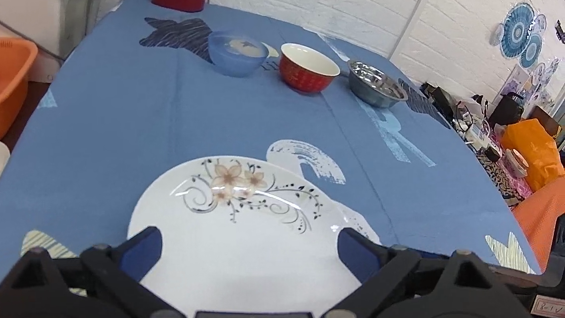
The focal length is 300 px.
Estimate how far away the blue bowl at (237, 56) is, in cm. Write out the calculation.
True size ≈ 8.8 cm
Edges: (208, 47), (262, 64)
Size in pixels = sqrt((262 - 208)^2 + (64 - 47)^2) = 57 px
Depth = focal length * true size / size in pixels = 300 * 8.8 / 57 = 46.3 cm
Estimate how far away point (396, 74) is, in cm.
84.7
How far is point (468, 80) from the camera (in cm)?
112.2
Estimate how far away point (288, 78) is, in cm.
48.2
